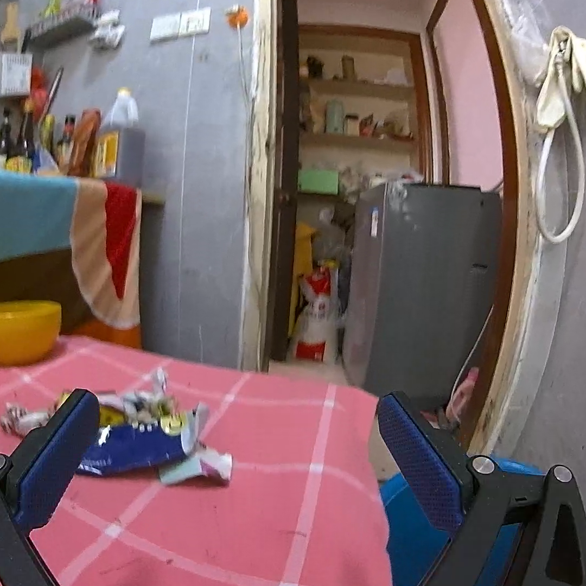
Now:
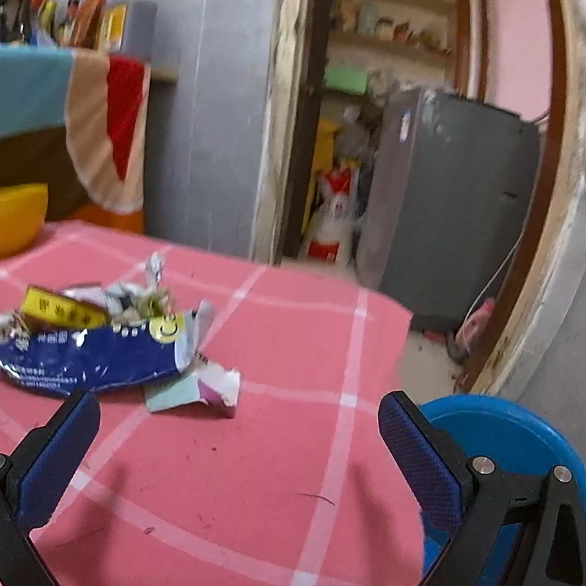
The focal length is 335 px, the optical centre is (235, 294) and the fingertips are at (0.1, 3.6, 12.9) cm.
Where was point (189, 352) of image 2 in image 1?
[192, 440]
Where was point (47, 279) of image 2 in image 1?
[67, 386]
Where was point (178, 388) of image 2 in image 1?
[185, 467]
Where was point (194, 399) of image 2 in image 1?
[198, 473]
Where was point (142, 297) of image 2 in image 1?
[154, 402]
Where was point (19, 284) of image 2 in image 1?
[43, 389]
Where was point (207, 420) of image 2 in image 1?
[208, 489]
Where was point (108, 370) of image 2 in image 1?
[129, 454]
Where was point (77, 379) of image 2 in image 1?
[105, 461]
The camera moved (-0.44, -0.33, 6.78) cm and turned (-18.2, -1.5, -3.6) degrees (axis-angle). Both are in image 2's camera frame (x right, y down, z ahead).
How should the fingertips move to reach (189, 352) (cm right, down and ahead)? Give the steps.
In image 1: (192, 440)
Lens distortion: too large to triangulate
Estimated depth ≈ 17.5 cm
Right of the camera = (x - centre x) × depth / focal length = (189 - 235) × 17.5 / 335 = -2.4 cm
Down from the camera = (y - centre y) × depth / focal length = (352 - 294) × 17.5 / 335 = 3.0 cm
Offset = (right, down, depth) - fingertips = (-2.4, 3.0, 17.5) - (0.1, 3.6, 12.9) = (-2.5, -0.6, 4.6) cm
Between the fingers? no
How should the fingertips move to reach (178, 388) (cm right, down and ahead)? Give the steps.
In image 1: (185, 467)
Lens distortion: too large to triangulate
Estimated depth ≈ 17.1 cm
Right of the camera ≈ -3.0 cm
Down from the camera ≈ 5.0 cm
Offset = (right, down, depth) - fingertips = (-3.0, 5.0, 17.1) - (0.1, 3.6, 12.9) = (-3.1, 1.4, 4.2) cm
Between the fingers? no
